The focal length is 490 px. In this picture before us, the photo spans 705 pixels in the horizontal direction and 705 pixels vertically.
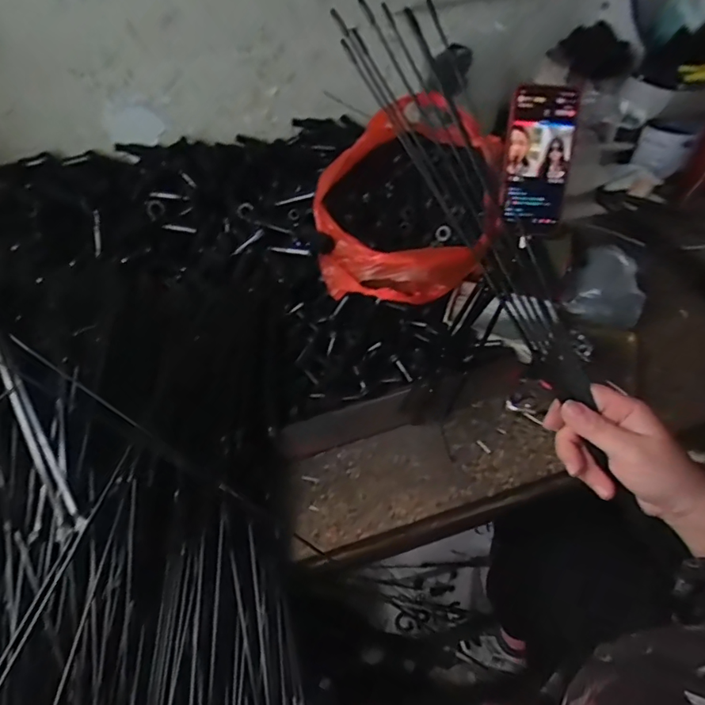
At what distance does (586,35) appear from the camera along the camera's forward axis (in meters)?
0.840

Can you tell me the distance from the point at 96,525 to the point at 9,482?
0.079m

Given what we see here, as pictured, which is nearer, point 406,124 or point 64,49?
point 406,124

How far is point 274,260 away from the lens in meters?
0.643

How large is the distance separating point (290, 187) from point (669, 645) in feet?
2.200

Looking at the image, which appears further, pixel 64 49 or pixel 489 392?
pixel 64 49

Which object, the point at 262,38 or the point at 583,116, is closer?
the point at 262,38

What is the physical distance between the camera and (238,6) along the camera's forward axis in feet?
2.261

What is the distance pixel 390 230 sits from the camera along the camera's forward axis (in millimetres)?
645

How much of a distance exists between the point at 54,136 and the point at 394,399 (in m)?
0.640

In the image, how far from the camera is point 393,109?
0.626 meters

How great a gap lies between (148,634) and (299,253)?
447 mm

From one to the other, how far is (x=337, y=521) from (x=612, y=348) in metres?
0.395

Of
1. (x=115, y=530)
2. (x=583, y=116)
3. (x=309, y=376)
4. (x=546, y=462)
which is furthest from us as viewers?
(x=583, y=116)

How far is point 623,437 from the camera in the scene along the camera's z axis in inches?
13.52

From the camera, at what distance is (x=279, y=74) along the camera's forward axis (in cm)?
76.4

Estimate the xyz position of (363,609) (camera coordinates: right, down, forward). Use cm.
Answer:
(2.4, 57.1, 108.8)

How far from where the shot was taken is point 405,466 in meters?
0.509

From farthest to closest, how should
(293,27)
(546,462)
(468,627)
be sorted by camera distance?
(468,627) > (293,27) > (546,462)

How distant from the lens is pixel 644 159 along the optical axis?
0.900m

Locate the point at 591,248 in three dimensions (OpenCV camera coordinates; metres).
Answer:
(0.321, -0.140, 0.658)

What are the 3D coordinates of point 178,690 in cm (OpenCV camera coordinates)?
(-13.2, 25.6, 37.1)

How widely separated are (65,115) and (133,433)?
1.826 feet
